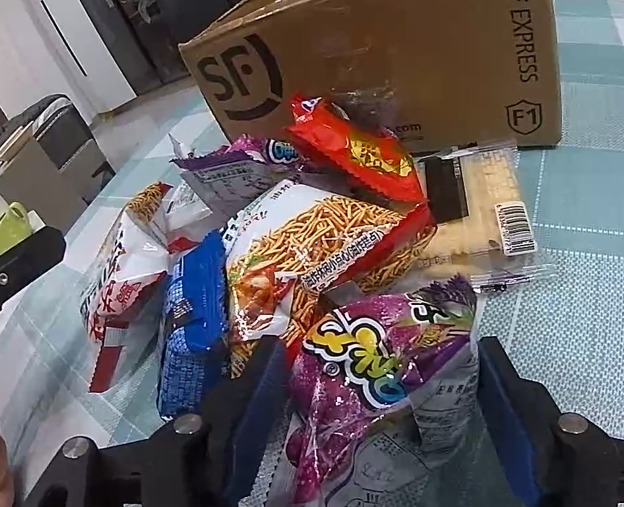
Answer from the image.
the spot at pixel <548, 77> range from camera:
6 inches
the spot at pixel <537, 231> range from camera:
6 inches
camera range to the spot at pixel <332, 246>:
5 inches
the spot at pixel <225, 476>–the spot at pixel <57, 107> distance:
79 inches
